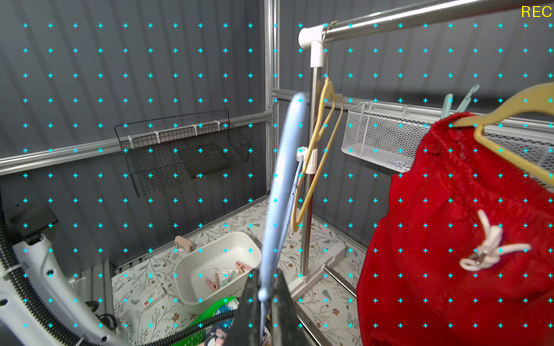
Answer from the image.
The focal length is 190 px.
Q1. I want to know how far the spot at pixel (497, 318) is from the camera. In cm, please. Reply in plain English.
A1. I'd say 18.7 centimeters.

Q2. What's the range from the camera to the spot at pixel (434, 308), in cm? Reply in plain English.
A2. 25.7 centimeters from the camera.

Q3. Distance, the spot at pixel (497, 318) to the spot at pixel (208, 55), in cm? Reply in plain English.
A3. Around 81.2 centimeters.

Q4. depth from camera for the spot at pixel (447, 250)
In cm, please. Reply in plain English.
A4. Approximately 26.2 centimeters.

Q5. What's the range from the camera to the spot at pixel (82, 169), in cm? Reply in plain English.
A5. The depth is 55.1 centimeters.

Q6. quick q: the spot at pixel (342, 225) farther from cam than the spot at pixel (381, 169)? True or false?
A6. true

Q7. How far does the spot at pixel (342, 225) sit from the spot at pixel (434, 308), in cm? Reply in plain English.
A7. ~53.2 centimeters

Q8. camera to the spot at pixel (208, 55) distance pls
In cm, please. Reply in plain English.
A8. Roughly 66.4 centimeters.

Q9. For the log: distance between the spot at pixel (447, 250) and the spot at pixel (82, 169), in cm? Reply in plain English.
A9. Best guess: 83.1 centimeters.

